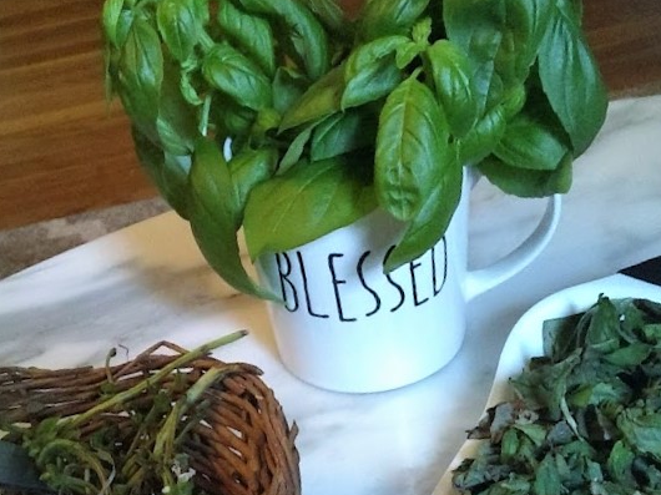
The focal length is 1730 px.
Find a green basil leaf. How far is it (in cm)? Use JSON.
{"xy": [217, 217], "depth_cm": 71.1}
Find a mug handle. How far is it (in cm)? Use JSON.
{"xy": [515, 254], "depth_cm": 82.1}
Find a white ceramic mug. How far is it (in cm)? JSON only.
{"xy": [378, 304], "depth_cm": 77.0}
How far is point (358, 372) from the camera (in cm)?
80.5
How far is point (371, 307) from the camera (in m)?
0.770
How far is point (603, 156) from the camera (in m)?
0.957
